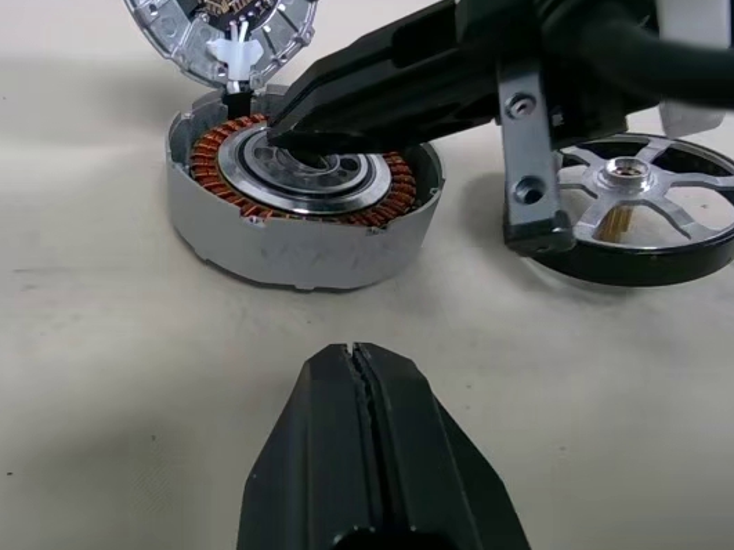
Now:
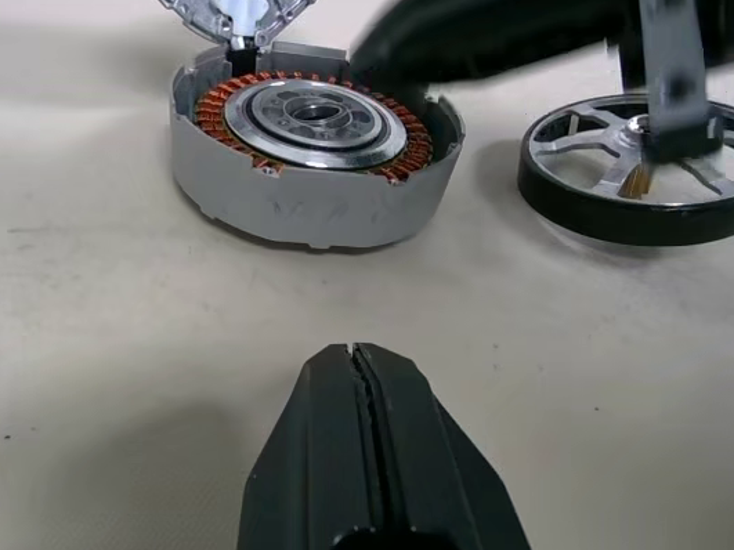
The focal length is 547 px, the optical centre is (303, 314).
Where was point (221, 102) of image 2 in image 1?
[216, 146]
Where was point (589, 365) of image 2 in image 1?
[559, 404]
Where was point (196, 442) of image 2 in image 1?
[183, 479]
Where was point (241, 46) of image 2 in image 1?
[236, 90]
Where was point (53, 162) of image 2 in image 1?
[57, 202]
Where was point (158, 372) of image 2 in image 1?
[149, 410]
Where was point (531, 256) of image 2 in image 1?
[510, 294]
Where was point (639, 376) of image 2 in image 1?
[606, 414]
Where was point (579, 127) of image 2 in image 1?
[563, 165]
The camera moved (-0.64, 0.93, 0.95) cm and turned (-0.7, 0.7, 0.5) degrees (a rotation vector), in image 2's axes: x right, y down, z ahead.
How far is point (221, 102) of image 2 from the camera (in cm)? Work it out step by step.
In image 1: (216, 146)
Lens distortion: small
Without the rotation = (216, 146) rotated by (0.7, -0.7, -0.5) degrees = (207, 139)
Shift in y = 139 - 102 = 37 px
Pixels from centre = 139 - 314 = -175 px
Depth = (focal length · move down - pixels from centre · move ahead) / shift = (547 · 0.93 - (-175) · 0.95) / 37 = (508.71 - (-166.25)) / 37 = 674.96 / 37 = 18.2 cm
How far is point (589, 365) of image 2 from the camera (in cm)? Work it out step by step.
In image 1: (559, 404)
Lens distortion: small
Without the rotation = (559, 404) rotated by (0.7, -0.7, -0.5) degrees = (551, 394)
Shift in x = 551 - 589 = -38 px
Pixels from centre = 551 - 303 = 248 px
Depth = (focal length · move right - pixels from centre · move ahead) / shift = (547 · (-0.64) - 248 · 0.95) / (-38) = (-350.08 - 235.6) / (-38) = -585.68 / (-38) = 15.4 cm
